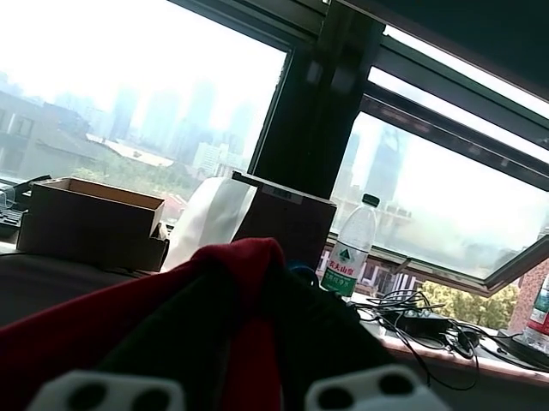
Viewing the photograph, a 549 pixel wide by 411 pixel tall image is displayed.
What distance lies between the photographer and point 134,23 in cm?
89.2

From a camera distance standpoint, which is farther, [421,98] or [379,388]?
[421,98]

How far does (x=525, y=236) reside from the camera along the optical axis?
1.218 m

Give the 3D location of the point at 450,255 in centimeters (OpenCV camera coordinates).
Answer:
(54.9, 17.1, 118.8)

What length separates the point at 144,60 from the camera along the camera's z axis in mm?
915

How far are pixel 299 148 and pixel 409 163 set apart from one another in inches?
16.23

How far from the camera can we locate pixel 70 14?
2.843ft

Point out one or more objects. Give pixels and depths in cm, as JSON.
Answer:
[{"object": "cardboard box", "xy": [90, 223], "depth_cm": 59.6}, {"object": "bottle", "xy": [349, 248], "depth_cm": 78.9}]

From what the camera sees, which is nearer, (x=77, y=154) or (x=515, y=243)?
(x=77, y=154)

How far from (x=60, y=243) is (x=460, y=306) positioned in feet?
3.810

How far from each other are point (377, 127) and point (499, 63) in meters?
0.413

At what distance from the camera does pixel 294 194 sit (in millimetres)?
703

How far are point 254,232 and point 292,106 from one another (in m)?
0.325

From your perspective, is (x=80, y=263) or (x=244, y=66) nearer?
(x=80, y=263)

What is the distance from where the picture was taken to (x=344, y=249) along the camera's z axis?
792 mm

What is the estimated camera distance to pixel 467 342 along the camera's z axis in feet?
2.556

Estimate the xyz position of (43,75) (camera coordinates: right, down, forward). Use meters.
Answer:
(-0.514, -0.282, 0.888)

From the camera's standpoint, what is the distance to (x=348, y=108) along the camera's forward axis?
873mm
